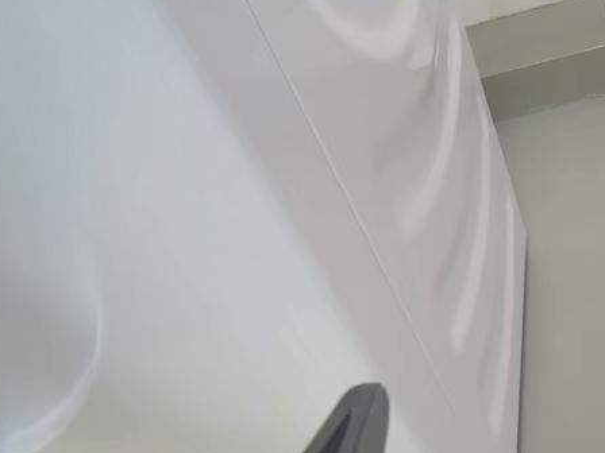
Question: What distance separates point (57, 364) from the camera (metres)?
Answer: 0.394 metres or so.

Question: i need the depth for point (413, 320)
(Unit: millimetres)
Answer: The camera is 367 millimetres from point (413, 320).

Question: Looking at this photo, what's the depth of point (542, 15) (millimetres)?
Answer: Point (542, 15) sits about 1143 millimetres away.

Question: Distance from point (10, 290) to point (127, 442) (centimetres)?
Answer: 10.1 centimetres

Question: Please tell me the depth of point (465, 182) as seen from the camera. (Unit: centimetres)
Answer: Looks like 53.4 centimetres.

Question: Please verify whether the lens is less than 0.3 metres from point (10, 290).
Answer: no

